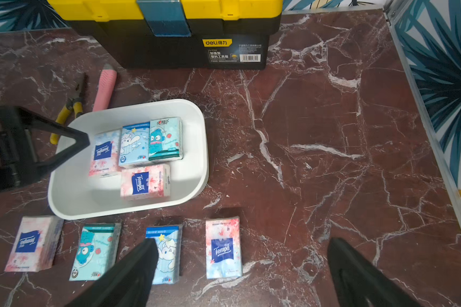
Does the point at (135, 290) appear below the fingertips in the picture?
Yes.
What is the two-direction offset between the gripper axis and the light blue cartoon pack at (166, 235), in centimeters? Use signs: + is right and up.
(-11.9, -15.8)
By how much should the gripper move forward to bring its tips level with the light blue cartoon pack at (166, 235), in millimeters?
130
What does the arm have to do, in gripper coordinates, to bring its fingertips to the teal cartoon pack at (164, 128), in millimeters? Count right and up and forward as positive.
(-144, -36, 245)
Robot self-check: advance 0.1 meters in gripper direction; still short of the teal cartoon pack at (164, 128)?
Yes.
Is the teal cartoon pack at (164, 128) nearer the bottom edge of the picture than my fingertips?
No.
